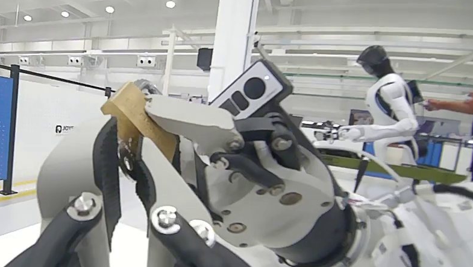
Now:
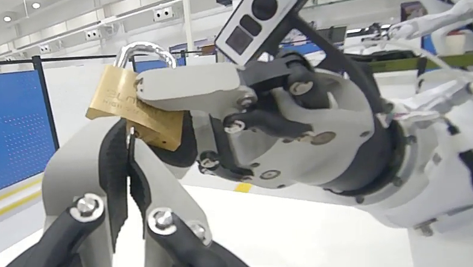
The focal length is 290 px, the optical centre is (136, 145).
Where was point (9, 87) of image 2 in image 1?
out of view
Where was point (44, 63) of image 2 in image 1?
[21, 74]
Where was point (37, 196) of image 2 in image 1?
out of view
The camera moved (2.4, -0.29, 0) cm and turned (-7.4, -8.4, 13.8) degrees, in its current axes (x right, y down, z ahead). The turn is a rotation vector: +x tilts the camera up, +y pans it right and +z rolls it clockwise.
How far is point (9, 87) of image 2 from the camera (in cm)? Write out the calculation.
Match in image 1: out of view, so can't triangulate
Depth by eye: about 234.6 cm
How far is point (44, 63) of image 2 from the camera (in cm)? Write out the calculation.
Match in image 1: (21, 74)
Lens distortion: small
Without the rotation = (21, 74) rotated by (7.4, 8.4, -13.8) degrees = (47, 62)
Disparity in x = 47 - 44 = 3 px, too small to triangulate
Depth by eye: about 264.8 cm
